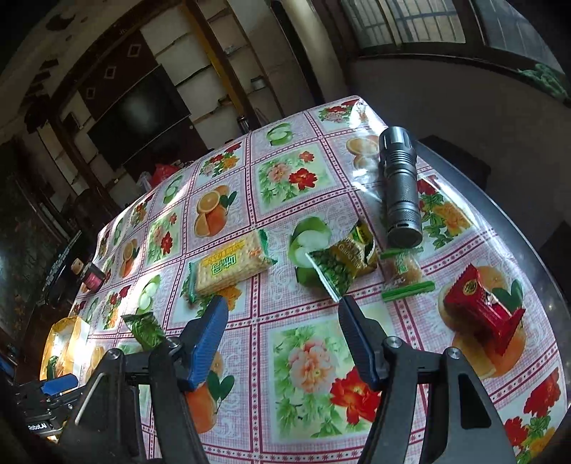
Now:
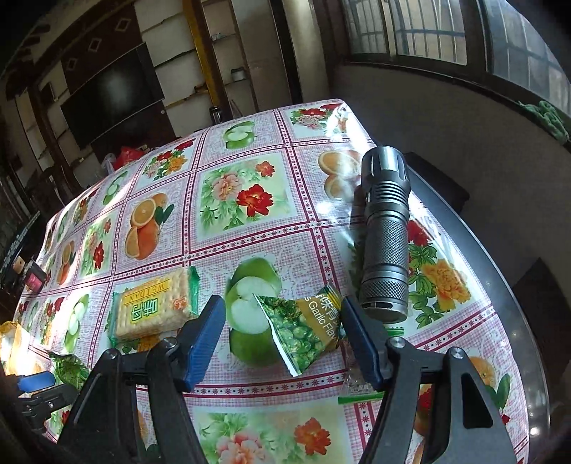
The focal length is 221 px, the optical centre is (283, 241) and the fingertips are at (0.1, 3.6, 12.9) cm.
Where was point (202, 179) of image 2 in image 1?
[257, 170]
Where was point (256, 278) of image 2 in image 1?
[311, 231]
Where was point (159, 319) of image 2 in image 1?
[238, 267]
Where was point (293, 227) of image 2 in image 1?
[335, 193]
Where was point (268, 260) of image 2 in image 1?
[319, 217]
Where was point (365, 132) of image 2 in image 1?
[381, 119]
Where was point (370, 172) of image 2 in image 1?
[384, 147]
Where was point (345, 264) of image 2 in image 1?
[375, 213]
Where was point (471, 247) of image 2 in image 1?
[470, 191]
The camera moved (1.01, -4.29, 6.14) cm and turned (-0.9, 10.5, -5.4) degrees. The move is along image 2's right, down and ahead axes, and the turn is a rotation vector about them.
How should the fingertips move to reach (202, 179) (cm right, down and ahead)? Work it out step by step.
In image 1: (257, 170)
Lens distortion: too large to triangulate
Estimated depth ≈ 24.0 cm
Right of the camera ≈ -9.4 cm
Down from the camera ≈ -7.3 cm
From the fingertips = (right, down, depth) - fingertips = (-9.4, -7.3, 24.0) - (0.1, 3.6, 12.9) = (-9.5, -10.9, 11.1) cm
Would closing now pinch that exact spot? no
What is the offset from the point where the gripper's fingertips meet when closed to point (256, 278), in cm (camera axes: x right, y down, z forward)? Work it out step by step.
In image 1: (311, 231)
Lens distortion: small
Corrected for the turn = (311, 231) rotated by (0.9, -10.5, 5.4) degrees = (271, 228)
Parallax in y = 228 - 278 = -50 px
Pixels from centre = 228 - 241 = -13 px
Depth = (focal length * move down - pixels from centre * move ahead) / parallax = (221 * (-4.29) - (-13) * 6.14) / (-50) = (-948.09 - (-79.82)) / (-50) = -868.27 / (-50) = 17.4 cm
Right of the camera = (x - centre x) * depth / focal length = (256 - 283) * 17.4 / 221 = -2.1 cm
Down from the camera = (y - centre y) * depth / focal length = (278 - 241) * 17.4 / 221 = 2.9 cm
From the fingertips = (right, down, depth) - fingertips = (-2.1, 2.9, 17.4) - (0.1, 3.6, 12.9) = (-2.2, -0.7, 4.5) cm
Would closing now pinch that exact spot? no
